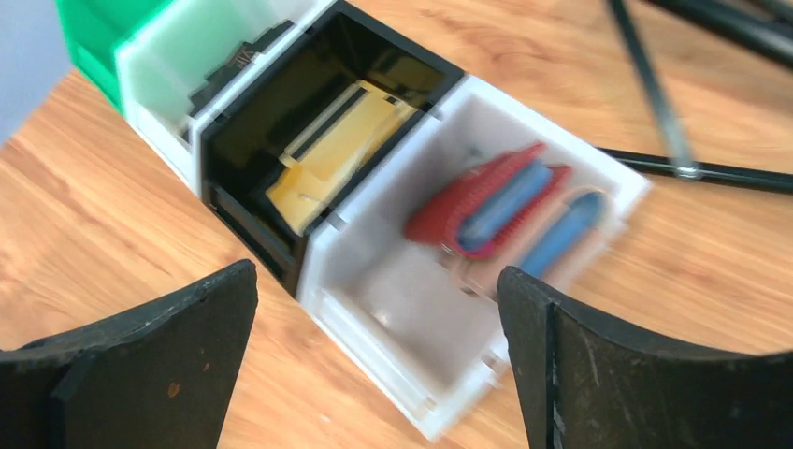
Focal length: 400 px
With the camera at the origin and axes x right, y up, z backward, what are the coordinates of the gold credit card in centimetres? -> [-4.0, 6.9, -32.7]
